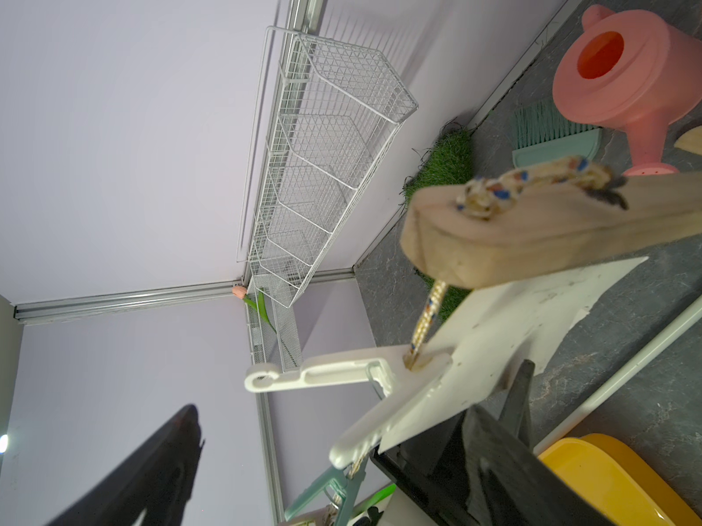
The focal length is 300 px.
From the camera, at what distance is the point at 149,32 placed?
11.53 inches

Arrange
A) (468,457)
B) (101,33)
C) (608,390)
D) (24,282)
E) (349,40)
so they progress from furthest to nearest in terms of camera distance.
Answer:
(24,282)
(608,390)
(349,40)
(101,33)
(468,457)

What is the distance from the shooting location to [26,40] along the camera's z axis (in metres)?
0.266

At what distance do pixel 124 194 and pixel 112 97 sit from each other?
18.7 centimetres

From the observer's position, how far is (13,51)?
270mm

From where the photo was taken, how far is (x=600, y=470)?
1.506 feet

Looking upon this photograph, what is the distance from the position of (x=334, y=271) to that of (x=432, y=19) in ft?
2.529

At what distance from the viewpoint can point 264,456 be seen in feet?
2.556

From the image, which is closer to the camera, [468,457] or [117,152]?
[468,457]

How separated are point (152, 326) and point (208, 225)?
1.341 ft

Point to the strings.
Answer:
(428,318)

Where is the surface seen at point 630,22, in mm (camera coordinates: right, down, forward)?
(262, -212, 293)

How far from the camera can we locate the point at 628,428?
0.431m

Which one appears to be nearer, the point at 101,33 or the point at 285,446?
the point at 101,33

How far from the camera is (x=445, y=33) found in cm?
40.9

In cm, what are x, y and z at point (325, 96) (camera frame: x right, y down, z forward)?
(-3.9, -23.0, 42.9)

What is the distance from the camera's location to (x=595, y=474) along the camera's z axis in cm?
46.7

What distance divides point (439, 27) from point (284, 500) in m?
0.986
